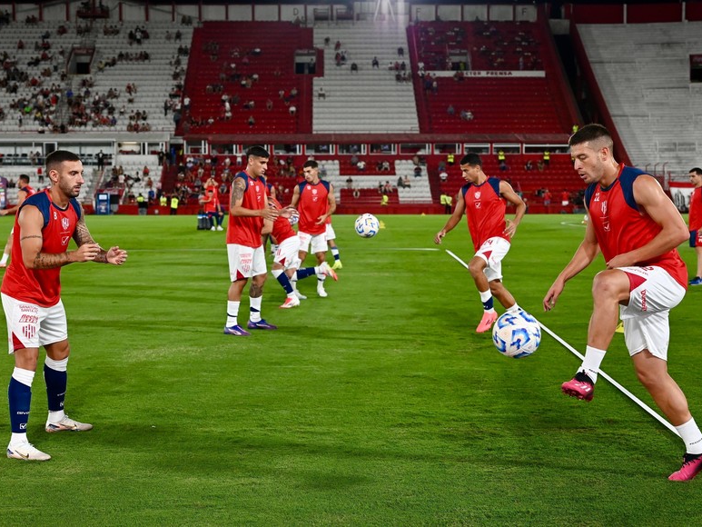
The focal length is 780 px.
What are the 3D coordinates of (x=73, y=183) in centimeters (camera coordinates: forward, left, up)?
(557, 199, 57)

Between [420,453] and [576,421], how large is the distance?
1515 millimetres

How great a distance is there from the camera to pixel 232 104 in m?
64.0

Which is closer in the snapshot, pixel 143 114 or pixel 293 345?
pixel 293 345

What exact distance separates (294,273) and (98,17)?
6472 centimetres

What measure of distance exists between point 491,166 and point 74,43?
124 ft

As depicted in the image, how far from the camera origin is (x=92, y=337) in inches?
394

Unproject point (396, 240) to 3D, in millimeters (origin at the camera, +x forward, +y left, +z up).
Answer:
(27323, -1582, 807)

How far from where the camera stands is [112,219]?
143ft

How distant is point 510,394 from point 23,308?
4194mm

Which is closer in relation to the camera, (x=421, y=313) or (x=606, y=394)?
(x=606, y=394)

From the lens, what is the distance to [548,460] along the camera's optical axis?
5.36 meters

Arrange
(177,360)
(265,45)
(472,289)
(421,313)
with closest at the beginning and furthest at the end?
1. (177,360)
2. (421,313)
3. (472,289)
4. (265,45)

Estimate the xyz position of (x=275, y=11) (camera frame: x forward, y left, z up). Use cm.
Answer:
(7247, 699, 2335)

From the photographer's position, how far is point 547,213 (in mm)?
53606

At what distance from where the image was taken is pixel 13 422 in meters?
5.42

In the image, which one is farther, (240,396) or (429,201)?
(429,201)

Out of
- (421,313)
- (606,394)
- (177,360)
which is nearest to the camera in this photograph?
(606,394)

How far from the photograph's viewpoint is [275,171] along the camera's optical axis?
5821 centimetres

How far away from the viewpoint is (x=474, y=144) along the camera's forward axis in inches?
2406

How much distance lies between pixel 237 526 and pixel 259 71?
6608cm

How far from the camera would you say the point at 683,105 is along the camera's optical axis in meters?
65.7

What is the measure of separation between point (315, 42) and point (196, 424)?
67363mm
